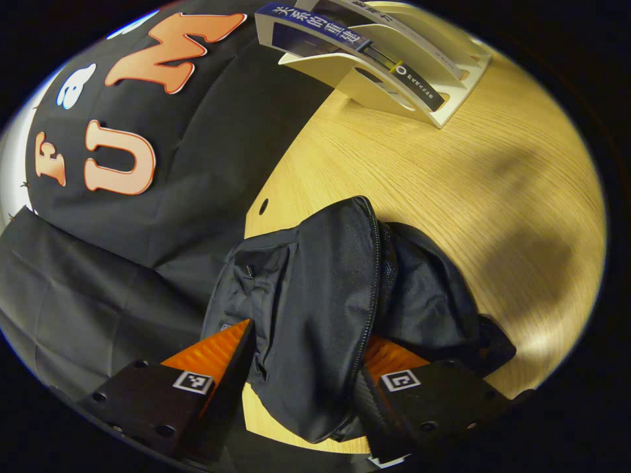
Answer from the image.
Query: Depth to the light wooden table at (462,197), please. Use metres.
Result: 0.156
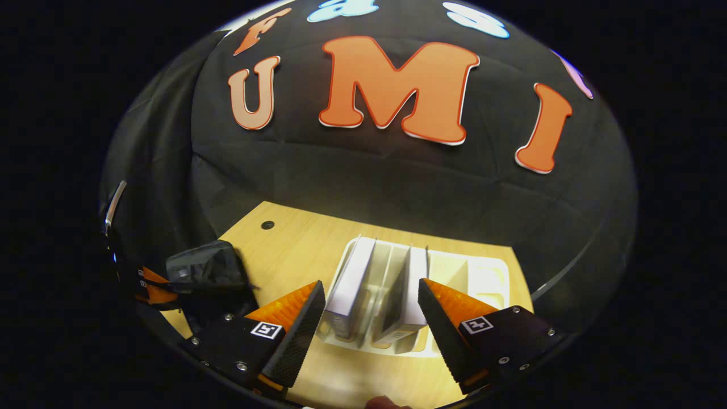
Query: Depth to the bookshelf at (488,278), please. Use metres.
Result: 0.283
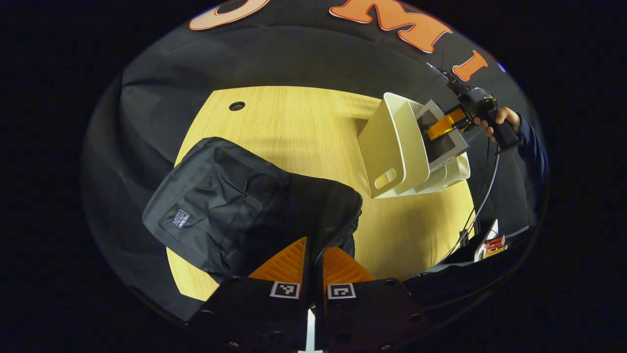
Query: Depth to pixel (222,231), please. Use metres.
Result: 0.251
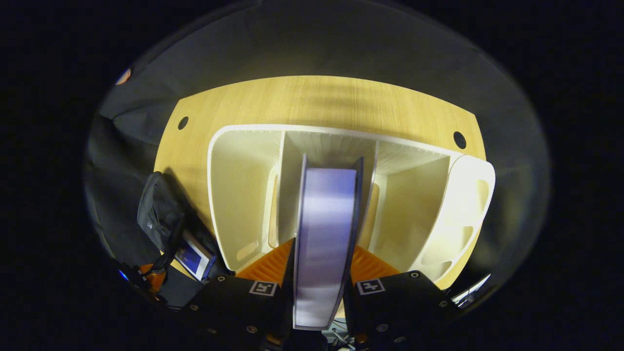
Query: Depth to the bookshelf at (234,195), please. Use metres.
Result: 0.195
